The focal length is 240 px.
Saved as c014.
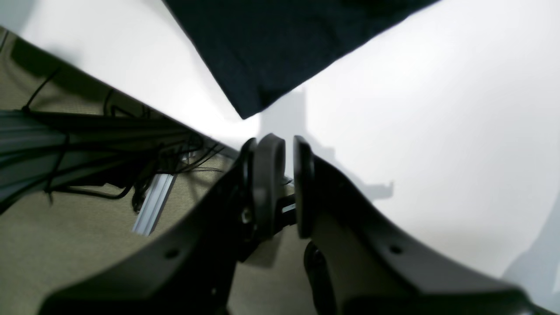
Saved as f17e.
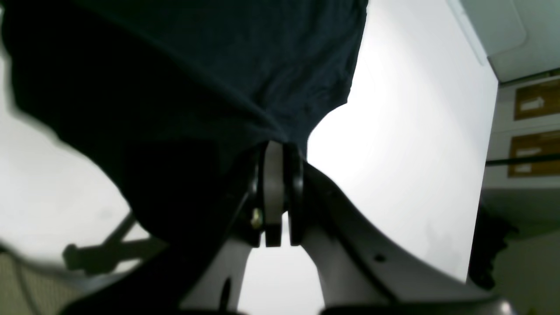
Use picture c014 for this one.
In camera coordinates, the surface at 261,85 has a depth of 7.5 inches.
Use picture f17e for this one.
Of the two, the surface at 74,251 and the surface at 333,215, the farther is the surface at 74,251.
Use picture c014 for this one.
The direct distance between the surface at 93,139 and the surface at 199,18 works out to 8.6 inches.
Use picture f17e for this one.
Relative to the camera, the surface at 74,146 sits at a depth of 6.4 inches.
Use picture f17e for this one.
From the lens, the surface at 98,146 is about 6.6 inches away.
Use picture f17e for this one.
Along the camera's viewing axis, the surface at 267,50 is 9.3 inches out.
